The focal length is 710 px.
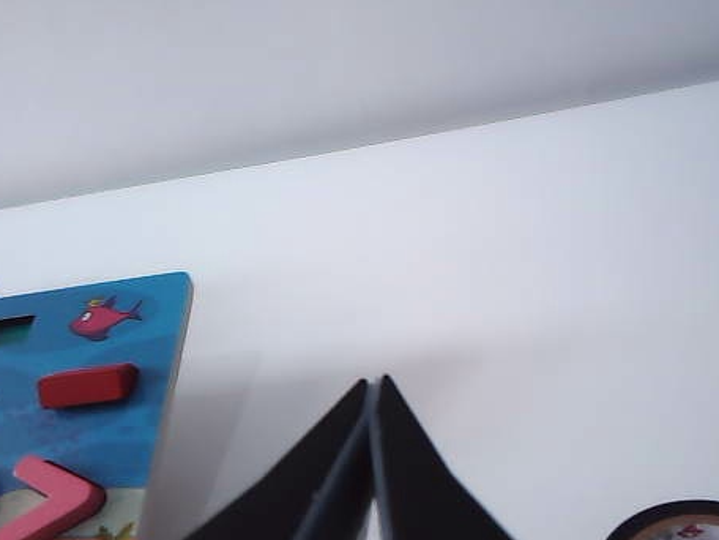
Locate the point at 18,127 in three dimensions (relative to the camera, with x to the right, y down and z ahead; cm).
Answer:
(-28.4, -11.9, 62.8)

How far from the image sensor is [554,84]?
519 millimetres

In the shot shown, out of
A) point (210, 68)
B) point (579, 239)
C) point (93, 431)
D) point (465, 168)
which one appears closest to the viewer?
point (93, 431)

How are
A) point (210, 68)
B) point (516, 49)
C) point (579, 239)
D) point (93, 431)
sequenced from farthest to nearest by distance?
point (210, 68) > point (516, 49) > point (579, 239) > point (93, 431)

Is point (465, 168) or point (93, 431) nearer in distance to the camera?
point (93, 431)

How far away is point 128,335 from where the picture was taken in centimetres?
29.2

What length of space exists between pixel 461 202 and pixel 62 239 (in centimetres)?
29.8

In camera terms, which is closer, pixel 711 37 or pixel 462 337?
pixel 462 337

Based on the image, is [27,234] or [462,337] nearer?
[462,337]

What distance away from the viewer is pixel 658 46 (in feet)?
1.610

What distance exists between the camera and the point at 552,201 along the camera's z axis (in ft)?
1.308

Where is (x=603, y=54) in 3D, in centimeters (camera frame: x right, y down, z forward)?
(17.4, -15.4, 50.1)

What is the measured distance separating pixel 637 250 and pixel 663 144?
0.366 ft

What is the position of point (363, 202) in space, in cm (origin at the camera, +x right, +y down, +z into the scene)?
(0.3, -4.3, 46.2)

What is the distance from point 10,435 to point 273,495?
0.230 meters

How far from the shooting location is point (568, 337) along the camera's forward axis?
304mm

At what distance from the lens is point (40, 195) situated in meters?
0.664

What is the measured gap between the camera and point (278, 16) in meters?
0.529

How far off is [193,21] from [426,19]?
173 millimetres

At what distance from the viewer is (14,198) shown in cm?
66.9

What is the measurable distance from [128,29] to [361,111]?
18.4 centimetres

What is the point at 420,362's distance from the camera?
1.043ft

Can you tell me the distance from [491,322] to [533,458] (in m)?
0.082
